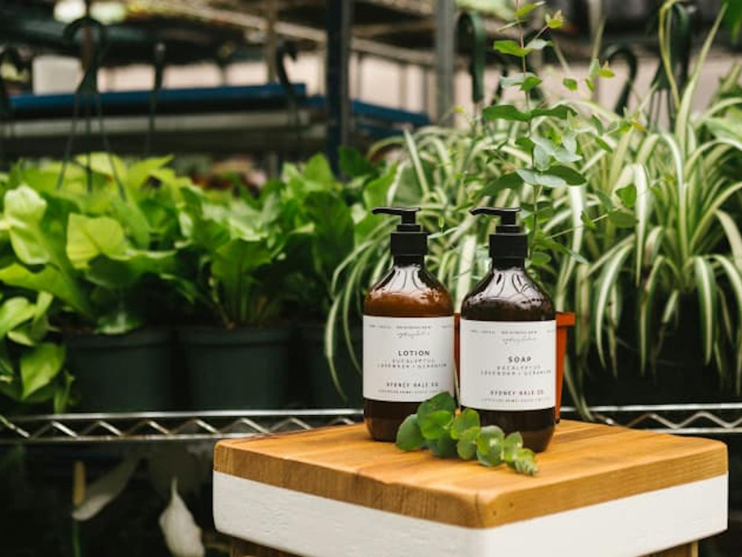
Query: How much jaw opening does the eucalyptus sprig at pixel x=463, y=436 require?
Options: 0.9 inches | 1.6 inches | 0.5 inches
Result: 1.6 inches
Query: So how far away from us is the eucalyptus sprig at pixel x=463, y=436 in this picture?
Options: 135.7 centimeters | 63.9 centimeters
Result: 135.7 centimeters
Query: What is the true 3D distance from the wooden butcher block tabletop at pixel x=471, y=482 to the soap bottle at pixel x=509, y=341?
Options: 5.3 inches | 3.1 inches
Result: 5.3 inches
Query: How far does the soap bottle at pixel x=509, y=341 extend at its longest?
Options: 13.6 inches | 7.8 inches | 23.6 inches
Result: 7.8 inches
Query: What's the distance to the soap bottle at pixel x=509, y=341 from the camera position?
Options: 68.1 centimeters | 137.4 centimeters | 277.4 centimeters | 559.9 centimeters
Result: 137.4 centimeters
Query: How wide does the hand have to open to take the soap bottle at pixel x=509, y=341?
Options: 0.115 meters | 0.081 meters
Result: 0.081 meters
